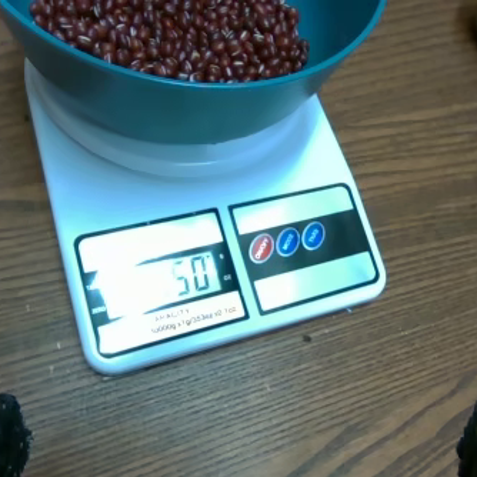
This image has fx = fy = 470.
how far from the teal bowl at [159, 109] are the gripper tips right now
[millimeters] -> 115 millimeters in a straight line.
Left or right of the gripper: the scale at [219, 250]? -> Confirmed: left.
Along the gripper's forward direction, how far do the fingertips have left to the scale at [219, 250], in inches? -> Close to 5.1 inches.
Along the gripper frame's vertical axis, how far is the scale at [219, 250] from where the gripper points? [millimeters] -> The TCP, moving up or down in the gripper frame to center on the scale at [219, 250], needs to go 22 millimeters down.
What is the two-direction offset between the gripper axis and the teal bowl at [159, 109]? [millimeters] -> Move the gripper 33 millimeters to the left and 47 millimeters up.
